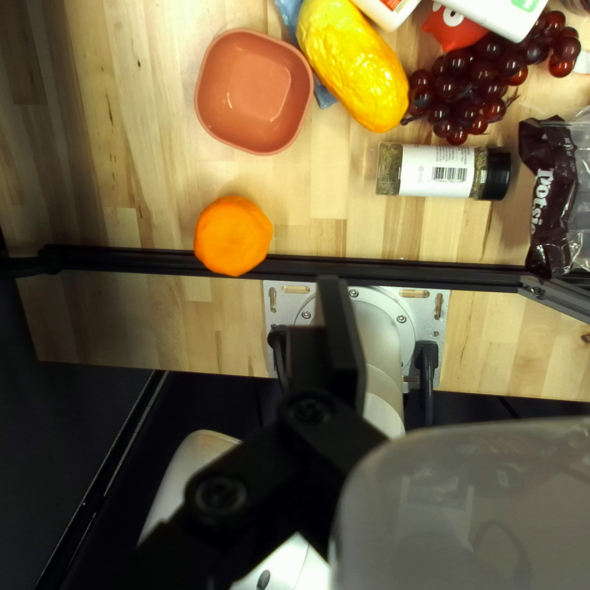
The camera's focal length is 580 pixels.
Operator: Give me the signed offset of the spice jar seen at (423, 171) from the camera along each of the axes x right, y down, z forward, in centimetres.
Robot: (12.3, -10.7, 47.3)
